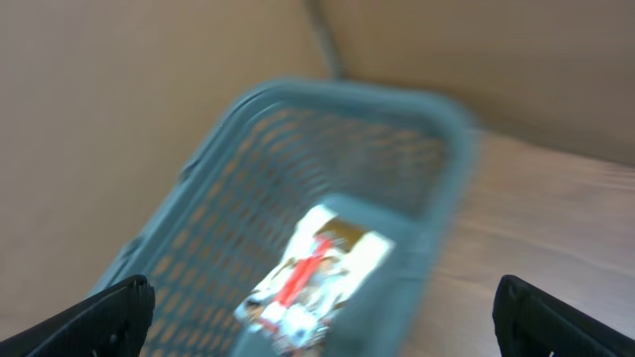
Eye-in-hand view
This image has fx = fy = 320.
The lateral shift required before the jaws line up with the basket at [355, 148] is 0.050 m to the right.
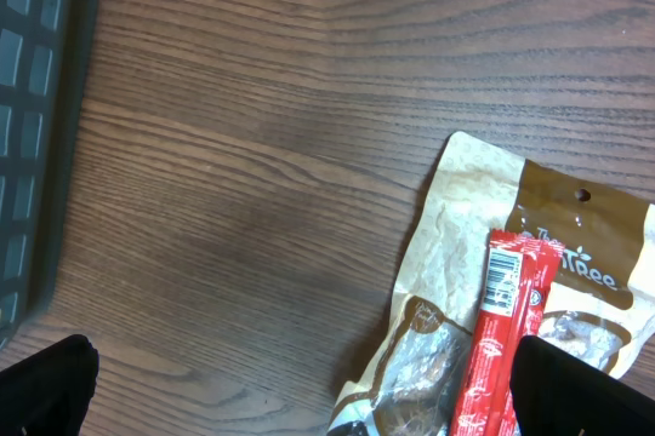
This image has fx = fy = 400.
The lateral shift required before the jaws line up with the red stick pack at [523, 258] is 0.116 m to the right.
